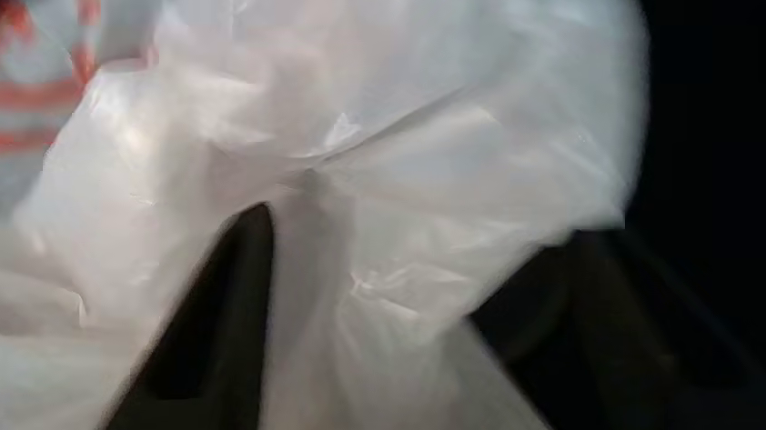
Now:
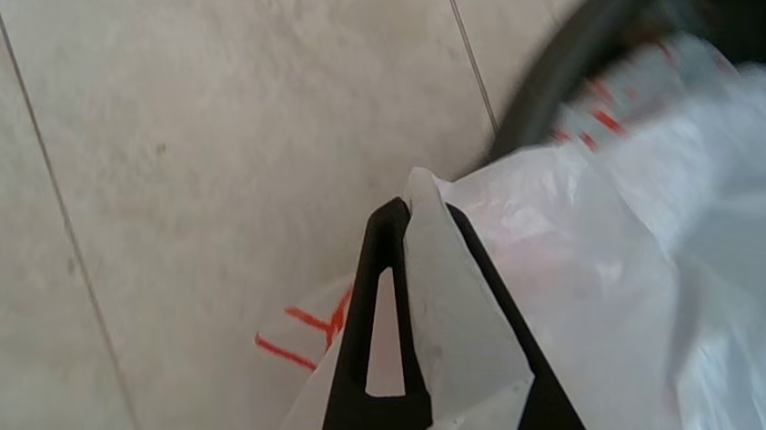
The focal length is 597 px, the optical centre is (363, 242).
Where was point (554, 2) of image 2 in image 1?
out of view
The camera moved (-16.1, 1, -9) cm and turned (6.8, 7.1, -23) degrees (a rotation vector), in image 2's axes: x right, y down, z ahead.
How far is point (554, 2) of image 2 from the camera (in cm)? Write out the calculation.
Match in image 1: out of view, so can't triangulate
Estimated depth ≈ 45.6 cm
